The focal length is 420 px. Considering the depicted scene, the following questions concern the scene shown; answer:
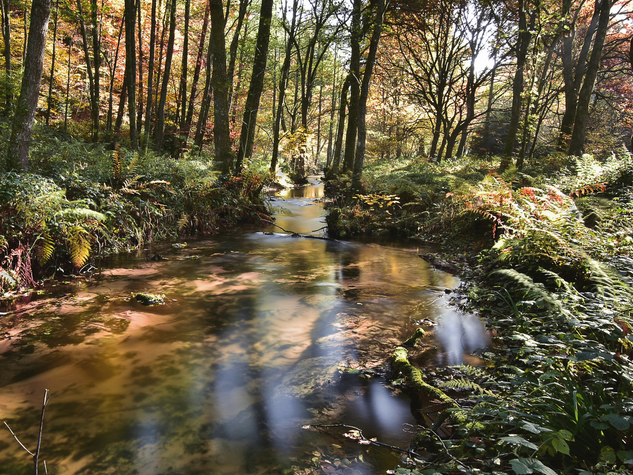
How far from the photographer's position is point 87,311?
519 centimetres

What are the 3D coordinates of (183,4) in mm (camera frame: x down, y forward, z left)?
(-13686, 23458, 7896)

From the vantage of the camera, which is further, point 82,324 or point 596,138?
point 596,138

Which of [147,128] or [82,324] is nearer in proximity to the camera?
[82,324]

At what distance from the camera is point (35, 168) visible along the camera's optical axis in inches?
323

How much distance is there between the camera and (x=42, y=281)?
5951 millimetres

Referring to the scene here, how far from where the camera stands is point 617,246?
549 cm

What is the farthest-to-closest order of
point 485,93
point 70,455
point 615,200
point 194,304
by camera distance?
point 485,93
point 615,200
point 194,304
point 70,455

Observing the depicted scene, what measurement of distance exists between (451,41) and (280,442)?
26.1m

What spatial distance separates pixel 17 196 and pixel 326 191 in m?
16.3

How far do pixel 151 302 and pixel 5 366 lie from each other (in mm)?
2051

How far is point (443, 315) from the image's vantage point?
228 inches

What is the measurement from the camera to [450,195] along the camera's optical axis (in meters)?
10.6

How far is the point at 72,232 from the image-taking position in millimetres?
6491

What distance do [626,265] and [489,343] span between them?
5.09 ft

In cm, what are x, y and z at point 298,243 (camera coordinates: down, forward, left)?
(15, 1043, 52)

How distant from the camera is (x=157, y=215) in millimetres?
9124

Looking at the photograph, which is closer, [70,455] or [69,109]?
[70,455]

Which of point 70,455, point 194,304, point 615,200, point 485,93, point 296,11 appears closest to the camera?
point 70,455

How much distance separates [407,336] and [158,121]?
639 inches

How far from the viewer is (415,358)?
177 inches

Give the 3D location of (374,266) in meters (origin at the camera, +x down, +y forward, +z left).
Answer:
(0.57, 8.47, -1.08)

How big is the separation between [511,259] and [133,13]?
46.1ft
